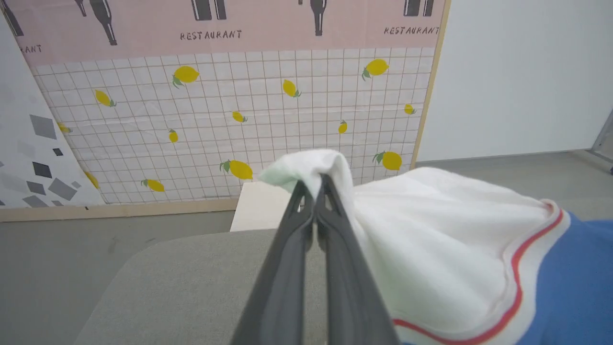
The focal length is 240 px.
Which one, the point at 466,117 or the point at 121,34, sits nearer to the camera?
the point at 121,34

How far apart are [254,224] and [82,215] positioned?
0.764 m

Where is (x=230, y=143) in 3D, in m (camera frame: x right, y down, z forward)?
(-0.251, -0.070, 0.789)

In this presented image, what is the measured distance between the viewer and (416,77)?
0.716 meters

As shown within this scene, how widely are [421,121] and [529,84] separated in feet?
1.934

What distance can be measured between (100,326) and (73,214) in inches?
34.94

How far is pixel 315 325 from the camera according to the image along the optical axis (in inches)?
10.63

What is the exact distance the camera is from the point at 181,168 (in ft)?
2.711

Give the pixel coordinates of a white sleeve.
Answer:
(430, 239)

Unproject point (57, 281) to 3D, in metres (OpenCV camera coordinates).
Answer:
(-0.776, 0.370, 0.693)

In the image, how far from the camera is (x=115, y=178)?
828 millimetres

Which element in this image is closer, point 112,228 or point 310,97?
point 310,97

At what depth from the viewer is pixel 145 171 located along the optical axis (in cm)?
82.2

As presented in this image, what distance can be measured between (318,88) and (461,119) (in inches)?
27.17

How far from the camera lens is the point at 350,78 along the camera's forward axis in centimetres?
70.6

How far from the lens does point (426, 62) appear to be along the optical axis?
695 mm

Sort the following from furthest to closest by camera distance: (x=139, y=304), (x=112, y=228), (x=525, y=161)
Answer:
(x=525, y=161) > (x=112, y=228) > (x=139, y=304)

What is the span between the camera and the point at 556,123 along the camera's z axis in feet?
3.423

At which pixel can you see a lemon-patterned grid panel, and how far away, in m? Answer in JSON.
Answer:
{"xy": [239, 110], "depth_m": 0.733}
